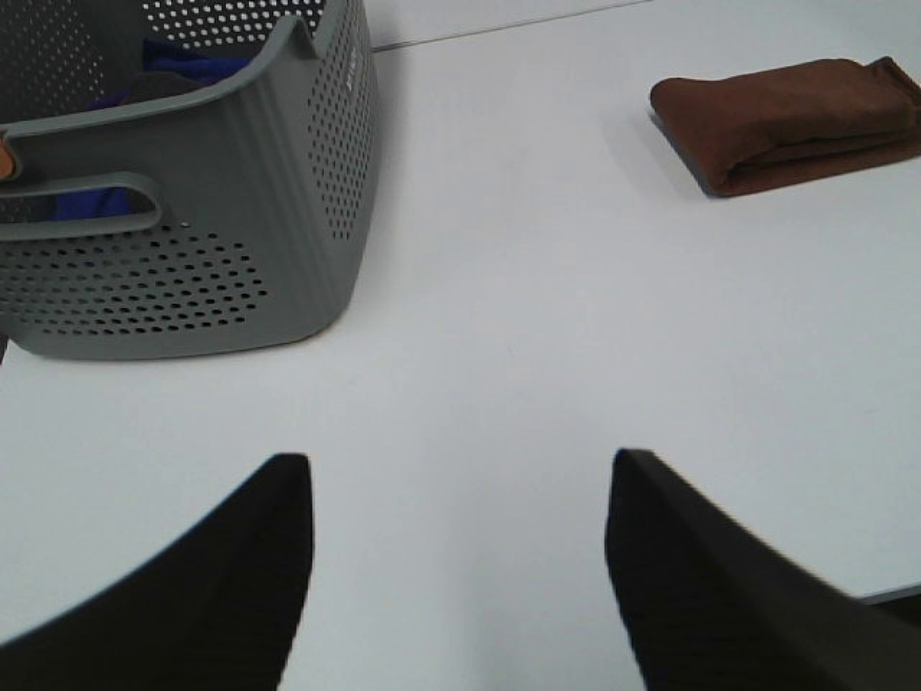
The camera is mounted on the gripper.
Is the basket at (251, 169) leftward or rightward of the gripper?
Left.
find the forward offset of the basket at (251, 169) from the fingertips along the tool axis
10.3 in.
